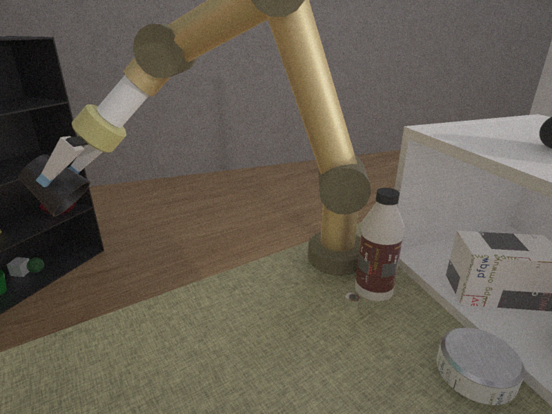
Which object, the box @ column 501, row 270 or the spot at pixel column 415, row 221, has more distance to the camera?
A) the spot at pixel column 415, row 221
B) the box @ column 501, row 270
A)
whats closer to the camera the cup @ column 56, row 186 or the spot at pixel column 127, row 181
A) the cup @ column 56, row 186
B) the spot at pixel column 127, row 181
A)
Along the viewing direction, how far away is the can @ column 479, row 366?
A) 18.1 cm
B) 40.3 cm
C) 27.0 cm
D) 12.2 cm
B)
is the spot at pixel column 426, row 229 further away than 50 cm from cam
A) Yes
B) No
A)
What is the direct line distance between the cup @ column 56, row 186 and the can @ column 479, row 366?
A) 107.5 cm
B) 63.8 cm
B)
